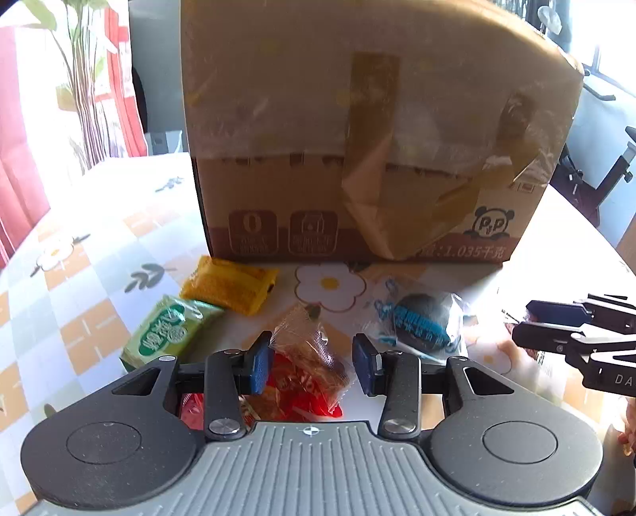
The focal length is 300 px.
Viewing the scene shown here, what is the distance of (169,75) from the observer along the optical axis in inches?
39.64

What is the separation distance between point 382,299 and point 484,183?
0.384 ft

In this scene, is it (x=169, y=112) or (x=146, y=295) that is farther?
(x=169, y=112)

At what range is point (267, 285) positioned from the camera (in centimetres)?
21.3

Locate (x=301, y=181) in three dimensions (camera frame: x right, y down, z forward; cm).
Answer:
(-0.7, -5.8, 18.9)

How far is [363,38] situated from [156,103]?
1.367 m

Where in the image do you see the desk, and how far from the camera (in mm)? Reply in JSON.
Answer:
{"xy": [99, 237], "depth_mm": 256}

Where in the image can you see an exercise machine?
(606,186)

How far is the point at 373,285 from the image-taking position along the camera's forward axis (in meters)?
0.232

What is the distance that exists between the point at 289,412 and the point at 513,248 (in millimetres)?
254

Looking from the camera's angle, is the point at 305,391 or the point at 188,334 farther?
the point at 188,334

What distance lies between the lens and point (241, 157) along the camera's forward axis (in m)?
0.174

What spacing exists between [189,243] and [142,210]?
0.097 m

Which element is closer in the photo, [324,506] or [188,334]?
[324,506]

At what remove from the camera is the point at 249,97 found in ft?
0.479

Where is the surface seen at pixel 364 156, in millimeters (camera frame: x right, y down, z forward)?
(33, -70, 172)

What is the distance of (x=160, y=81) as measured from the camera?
39.78 inches

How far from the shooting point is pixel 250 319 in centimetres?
20.1

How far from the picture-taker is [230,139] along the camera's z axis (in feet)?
0.537
